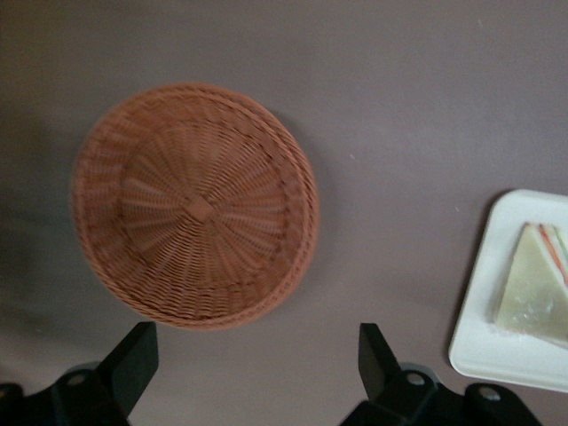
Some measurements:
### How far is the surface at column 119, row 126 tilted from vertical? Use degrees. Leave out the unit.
44

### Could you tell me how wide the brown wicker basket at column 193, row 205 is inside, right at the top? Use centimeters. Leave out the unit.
27.3

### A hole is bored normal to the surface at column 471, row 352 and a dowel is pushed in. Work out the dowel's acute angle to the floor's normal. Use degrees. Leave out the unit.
1

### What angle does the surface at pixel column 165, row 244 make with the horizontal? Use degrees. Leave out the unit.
2

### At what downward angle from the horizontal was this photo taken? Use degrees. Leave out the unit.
78

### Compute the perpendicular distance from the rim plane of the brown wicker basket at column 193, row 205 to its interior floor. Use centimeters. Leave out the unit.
4.0

